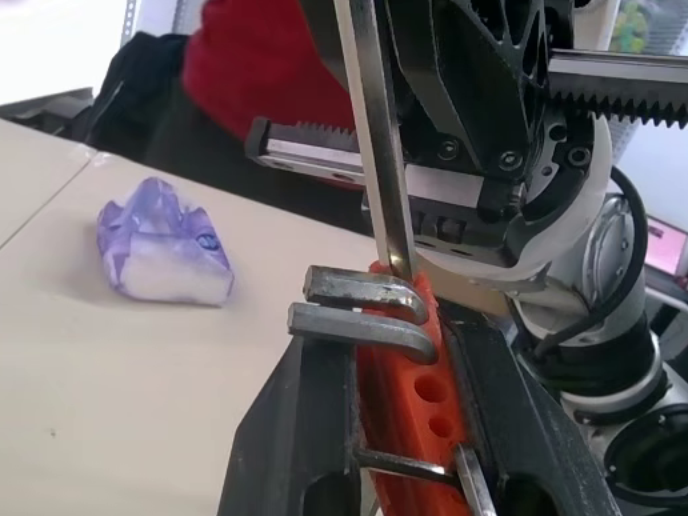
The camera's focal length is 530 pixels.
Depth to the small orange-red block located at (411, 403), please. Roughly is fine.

Depth: 3 in.

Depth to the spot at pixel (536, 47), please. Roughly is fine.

Depth: 4 in.

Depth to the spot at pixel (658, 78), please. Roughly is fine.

Depth: 4 in.

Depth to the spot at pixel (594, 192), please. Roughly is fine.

Depth: 5 in.

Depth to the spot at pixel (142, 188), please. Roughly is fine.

Depth: 17 in.

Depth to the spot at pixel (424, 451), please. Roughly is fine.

Depth: 3 in.

